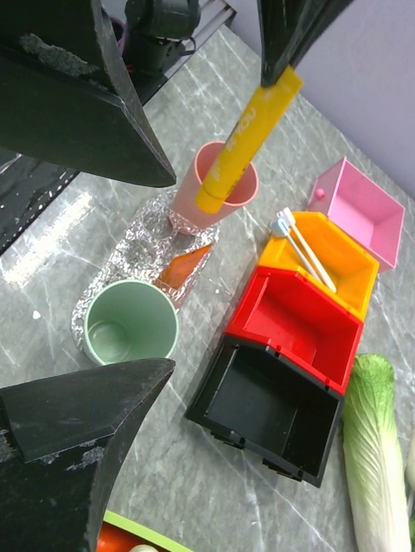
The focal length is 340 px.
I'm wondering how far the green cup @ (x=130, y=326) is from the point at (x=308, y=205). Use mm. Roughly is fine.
Around 419 mm, point to point.
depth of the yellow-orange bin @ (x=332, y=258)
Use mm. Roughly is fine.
It's about 590 mm away.
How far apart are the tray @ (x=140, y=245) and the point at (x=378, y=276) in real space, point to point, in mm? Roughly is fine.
That's roughly 487 mm.
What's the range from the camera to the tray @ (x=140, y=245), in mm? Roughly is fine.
474 mm or so.
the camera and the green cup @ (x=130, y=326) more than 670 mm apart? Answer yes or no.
No.
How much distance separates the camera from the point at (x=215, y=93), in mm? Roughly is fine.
Close to 622 mm.
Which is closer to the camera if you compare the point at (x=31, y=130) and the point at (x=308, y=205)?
The closer one is the point at (x=31, y=130).
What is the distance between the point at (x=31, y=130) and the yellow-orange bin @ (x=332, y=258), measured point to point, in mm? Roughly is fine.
About 560 mm apart.
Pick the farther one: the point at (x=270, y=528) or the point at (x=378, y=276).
The point at (x=378, y=276), I'd say.
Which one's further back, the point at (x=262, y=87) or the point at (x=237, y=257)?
The point at (x=237, y=257) lies farther out.
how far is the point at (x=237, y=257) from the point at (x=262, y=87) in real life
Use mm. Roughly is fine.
292 mm or so.
